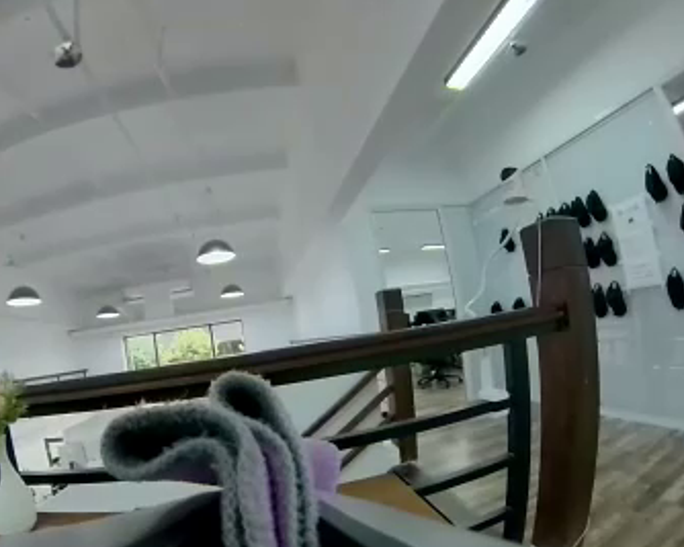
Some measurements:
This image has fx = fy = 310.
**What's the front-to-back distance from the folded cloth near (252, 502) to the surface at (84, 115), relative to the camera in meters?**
2.81

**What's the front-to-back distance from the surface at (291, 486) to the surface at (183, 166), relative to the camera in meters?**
4.21

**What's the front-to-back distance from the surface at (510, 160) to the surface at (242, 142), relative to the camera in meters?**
0.73

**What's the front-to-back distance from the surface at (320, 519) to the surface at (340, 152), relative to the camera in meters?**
2.72

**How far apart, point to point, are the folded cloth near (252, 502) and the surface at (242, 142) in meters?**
4.87

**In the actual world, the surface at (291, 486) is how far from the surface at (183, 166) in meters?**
5.09

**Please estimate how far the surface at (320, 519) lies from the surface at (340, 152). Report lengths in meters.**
2.95

